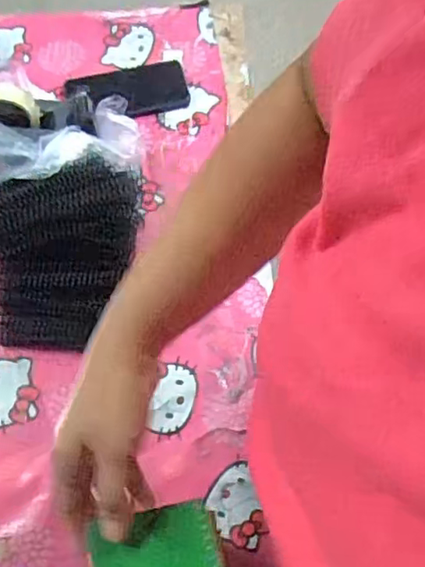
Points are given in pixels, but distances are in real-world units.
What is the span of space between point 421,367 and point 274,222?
0.213 m

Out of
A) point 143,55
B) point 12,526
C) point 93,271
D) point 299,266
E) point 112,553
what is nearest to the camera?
point 299,266

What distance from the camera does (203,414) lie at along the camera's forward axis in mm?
642

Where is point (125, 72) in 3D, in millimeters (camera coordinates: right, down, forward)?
(-120, -283, 800)

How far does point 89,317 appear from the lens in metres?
0.666

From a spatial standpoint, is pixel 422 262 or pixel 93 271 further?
pixel 93 271

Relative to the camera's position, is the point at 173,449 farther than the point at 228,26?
No

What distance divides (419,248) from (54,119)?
22.91 inches

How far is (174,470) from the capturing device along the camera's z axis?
0.610 meters

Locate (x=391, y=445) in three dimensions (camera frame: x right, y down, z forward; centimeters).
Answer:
(6.2, 5.8, 21.6)

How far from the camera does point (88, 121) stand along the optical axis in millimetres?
695

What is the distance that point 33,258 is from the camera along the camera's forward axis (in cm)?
63.7

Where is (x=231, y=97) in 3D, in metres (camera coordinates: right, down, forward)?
(0.021, -0.252, 0.830)

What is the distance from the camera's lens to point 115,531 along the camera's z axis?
368 mm

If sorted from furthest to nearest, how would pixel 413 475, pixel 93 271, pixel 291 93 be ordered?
pixel 93 271 → pixel 291 93 → pixel 413 475

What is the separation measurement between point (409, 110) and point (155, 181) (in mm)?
553

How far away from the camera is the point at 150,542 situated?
373 millimetres

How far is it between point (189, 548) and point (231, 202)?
0.229m

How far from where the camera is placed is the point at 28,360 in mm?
650

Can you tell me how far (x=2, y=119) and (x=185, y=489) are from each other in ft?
1.496

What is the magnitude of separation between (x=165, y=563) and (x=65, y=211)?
15.53 inches

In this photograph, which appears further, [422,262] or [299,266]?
[299,266]

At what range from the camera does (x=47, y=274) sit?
25.41 inches
